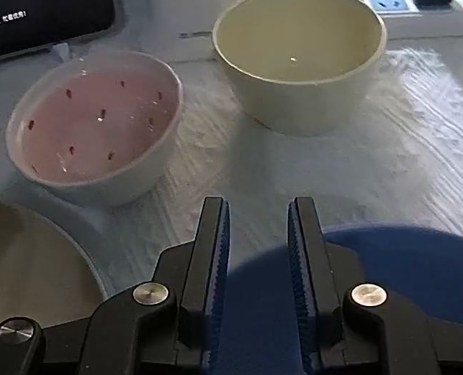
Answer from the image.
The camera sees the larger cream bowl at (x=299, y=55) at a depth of 0.336m.
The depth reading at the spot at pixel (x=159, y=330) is 0.079m.
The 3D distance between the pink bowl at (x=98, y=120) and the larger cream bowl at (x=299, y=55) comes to 0.165m.
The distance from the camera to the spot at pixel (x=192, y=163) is 0.308m.
